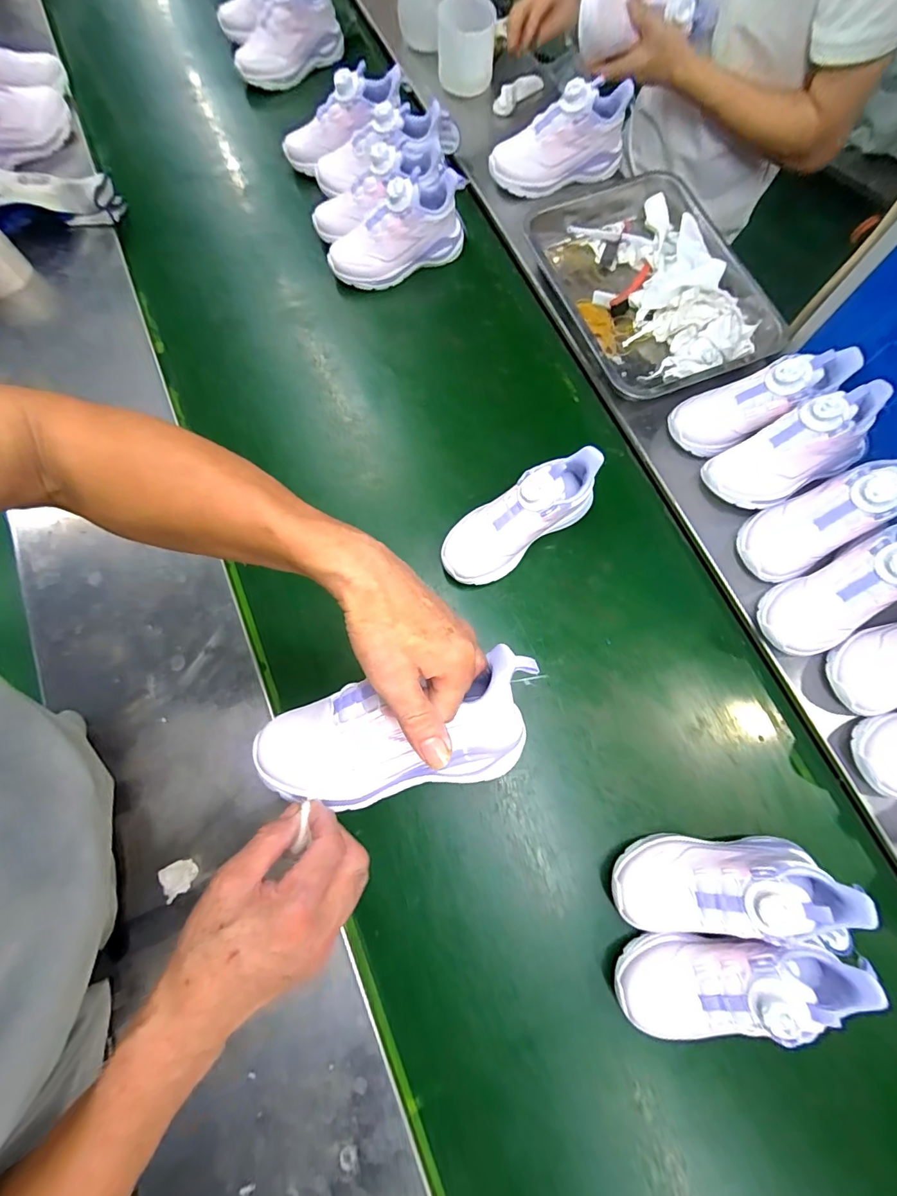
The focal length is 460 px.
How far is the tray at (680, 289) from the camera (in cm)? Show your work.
Edge pixels: (604, 187), (703, 382)
Actual span ≈ 31.3 cm
Span in the image = √((703 - 604)² + (382 - 187)²) = 219 px
Depth = focal length · actual span / span in the image = 460 · 31.3 / 219 = 65.7 cm
